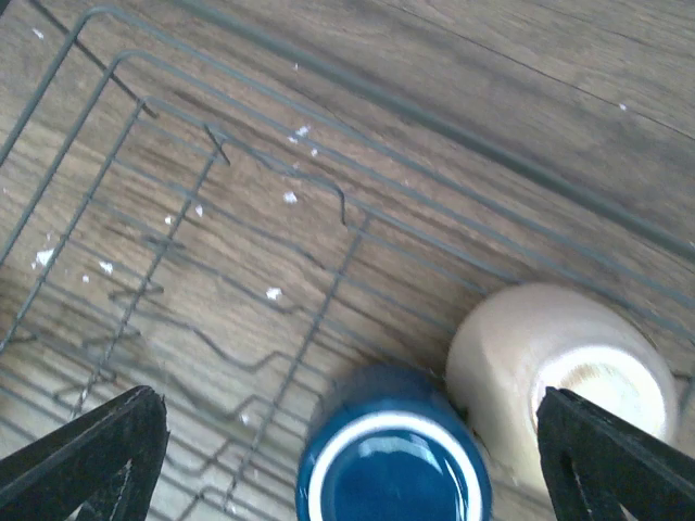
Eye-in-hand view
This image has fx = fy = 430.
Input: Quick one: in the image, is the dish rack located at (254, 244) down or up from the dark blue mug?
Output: up
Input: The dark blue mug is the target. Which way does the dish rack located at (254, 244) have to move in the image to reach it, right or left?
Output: right
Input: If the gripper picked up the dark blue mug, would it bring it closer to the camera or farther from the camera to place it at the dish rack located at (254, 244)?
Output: farther
